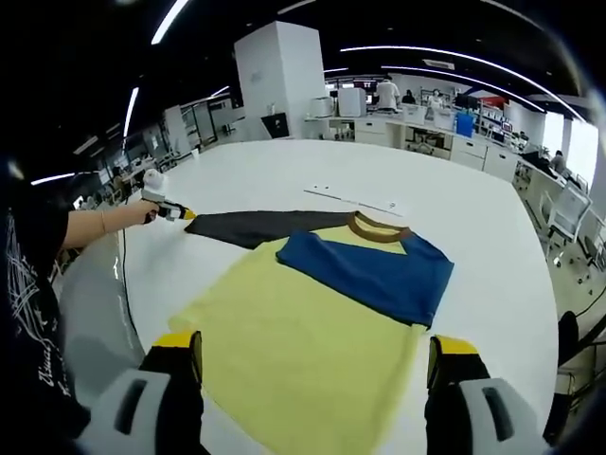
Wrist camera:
Compare the brown collar at [380, 227] with the blue sleeve at [365, 269]: which one is closer to the camera? Use a full sentence. -> Between the brown collar at [380, 227] and the blue sleeve at [365, 269], the one that comes first in depth is the blue sleeve.
Between the thin pale strip at [349, 200] and the shirt at [312, 322], what's closest to the camera? Use a full sentence. -> Out of the thin pale strip at [349, 200] and the shirt at [312, 322], closest to the camera is the shirt.
In the actual world, the shirt at [312, 322] is how far from the point at [332, 242]? Use a full sentence. -> The actual distance between the shirt at [312, 322] and the point at [332, 242] is close to 0.168 m.
Estimate depth: the point at [398, 315]. Use a full sentence. -> In camera coordinates, the point at [398, 315] has a depth of 0.249 m.
What distance is the point at [332, 242] from the camera at? Use a full sentence. -> The distance between the lens and the point at [332, 242] is 0.383 m.
What depth does the camera see the white bench at [283, 165] at? Use a full sentence. -> The photo places the white bench at [283, 165] at a depth of 0.791 m.
